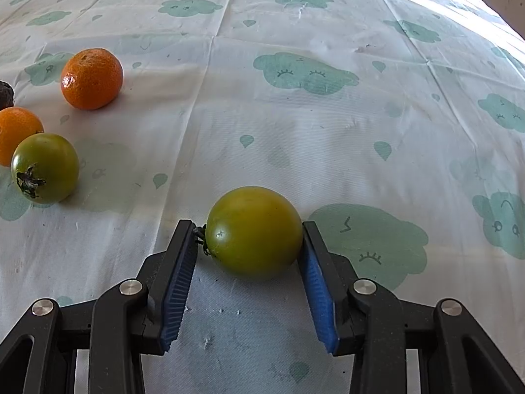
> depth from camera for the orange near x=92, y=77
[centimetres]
Approx. 15.9 centimetres.
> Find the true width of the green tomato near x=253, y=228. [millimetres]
Approx. 34 millimetres.
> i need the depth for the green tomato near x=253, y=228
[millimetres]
Approx. 97 millimetres.
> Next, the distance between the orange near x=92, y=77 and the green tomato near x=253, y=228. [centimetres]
Approx. 13.1 centimetres.
